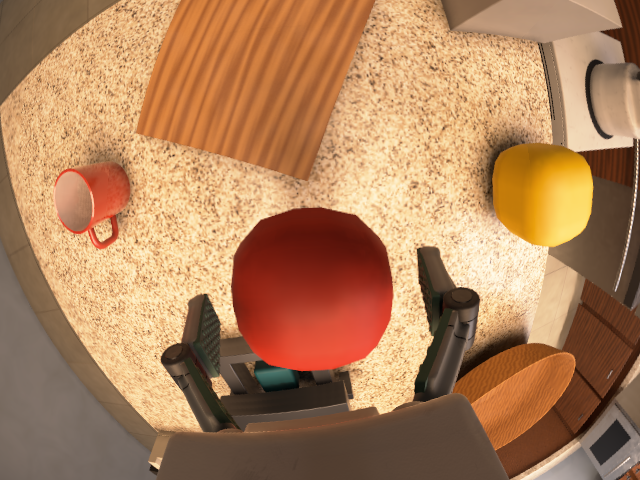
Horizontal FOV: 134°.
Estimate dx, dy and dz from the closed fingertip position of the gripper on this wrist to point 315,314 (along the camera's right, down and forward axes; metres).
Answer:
(0.001, 0.008, -0.018)

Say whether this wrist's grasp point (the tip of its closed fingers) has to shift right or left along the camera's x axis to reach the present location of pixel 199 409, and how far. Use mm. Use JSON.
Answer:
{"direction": "left", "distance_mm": 40}

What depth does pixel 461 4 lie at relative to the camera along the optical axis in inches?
9.13

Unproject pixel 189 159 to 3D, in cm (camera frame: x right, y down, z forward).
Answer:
(-18.2, -11.2, 34.0)

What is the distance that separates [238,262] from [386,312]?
0.094 m

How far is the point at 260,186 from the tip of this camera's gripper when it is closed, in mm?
242

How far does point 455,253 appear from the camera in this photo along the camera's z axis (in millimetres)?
414

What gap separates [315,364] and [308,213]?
0.307 ft

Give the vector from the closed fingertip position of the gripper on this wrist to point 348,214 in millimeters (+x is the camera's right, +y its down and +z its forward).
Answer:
(23, -47, 25)

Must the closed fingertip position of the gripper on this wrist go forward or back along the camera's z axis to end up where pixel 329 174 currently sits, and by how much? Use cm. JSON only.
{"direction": "forward", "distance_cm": 20.5}

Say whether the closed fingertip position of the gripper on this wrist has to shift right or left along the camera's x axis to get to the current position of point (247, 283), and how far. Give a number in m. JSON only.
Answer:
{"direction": "left", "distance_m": 0.035}

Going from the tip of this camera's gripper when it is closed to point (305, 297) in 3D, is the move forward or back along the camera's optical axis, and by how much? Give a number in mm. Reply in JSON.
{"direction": "back", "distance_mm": 20}

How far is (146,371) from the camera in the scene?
1.592 ft

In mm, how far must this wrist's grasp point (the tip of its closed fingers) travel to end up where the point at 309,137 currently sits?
234

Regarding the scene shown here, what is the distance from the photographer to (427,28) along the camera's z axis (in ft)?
0.942

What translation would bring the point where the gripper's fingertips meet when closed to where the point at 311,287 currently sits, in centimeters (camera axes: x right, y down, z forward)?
(0.0, -0.6, -2.1)

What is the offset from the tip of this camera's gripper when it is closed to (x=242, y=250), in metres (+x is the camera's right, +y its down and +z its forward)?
(-0.043, -0.024, 0.006)

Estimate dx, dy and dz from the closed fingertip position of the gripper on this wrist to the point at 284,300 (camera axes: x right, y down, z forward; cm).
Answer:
(-1.4, 0.1, -1.9)

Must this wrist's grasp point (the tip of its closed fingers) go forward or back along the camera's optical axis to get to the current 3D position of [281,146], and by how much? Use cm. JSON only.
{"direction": "forward", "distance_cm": 17.4}

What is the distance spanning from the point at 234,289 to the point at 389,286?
0.091m
